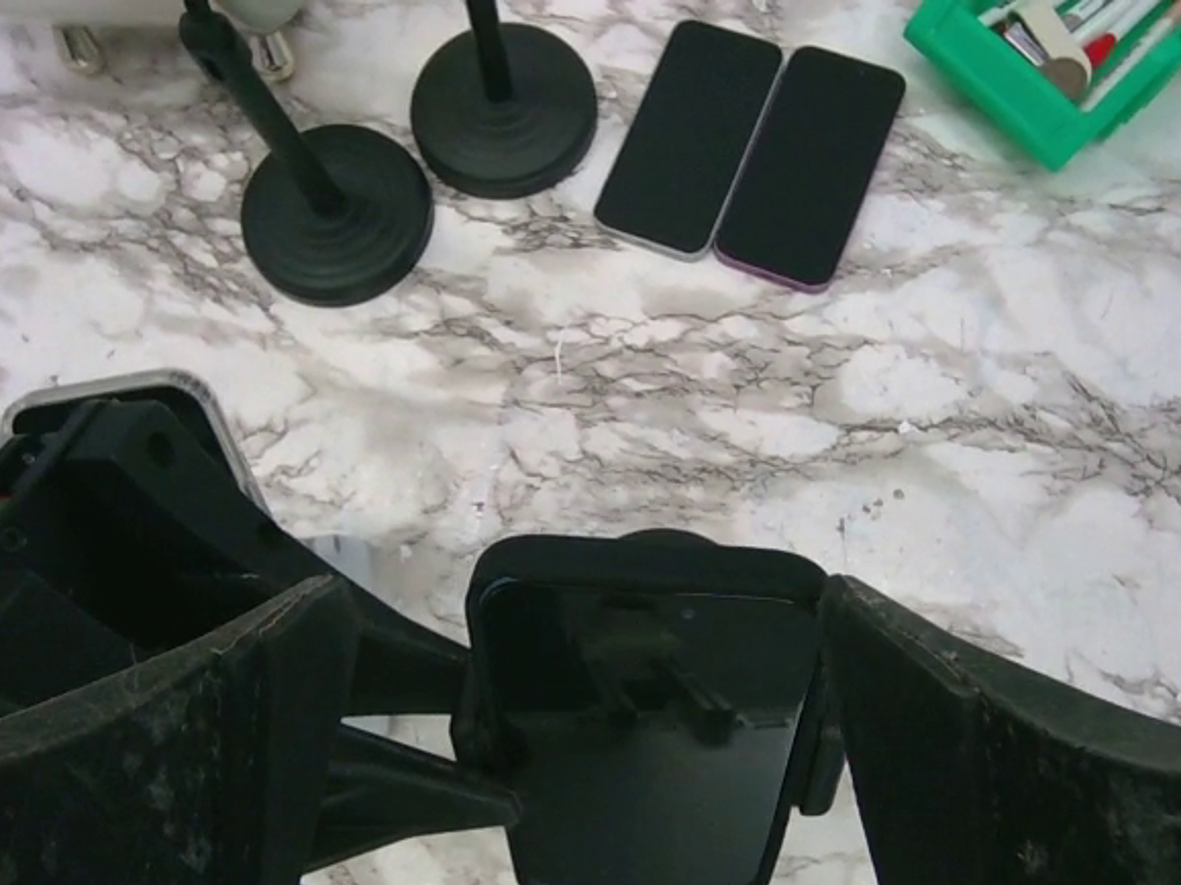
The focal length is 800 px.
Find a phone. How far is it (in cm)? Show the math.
Position in the image: (674, 174)
Endpoints: (638, 116), (744, 158)
Size in the image = √((744 - 638)² + (158 - 116)²) = 114 px
Physical size ≈ 6.8 cm
Depth = focal length · physical size / size in the image = 800 · 6.8 / 114 = 47.7 cm
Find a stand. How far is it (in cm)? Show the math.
Position in the image: (506, 102)
Endpoints: (429, 63), (578, 160)
Size in the image = √((578 - 429)² + (160 - 63)²) = 178 px
Physical size ≈ 10.8 cm
Depth = focal length · physical size / size in the image = 800 · 10.8 / 178 = 48.5 cm
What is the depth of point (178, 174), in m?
0.48
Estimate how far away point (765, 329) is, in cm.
44.7
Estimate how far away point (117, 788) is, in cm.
7.9
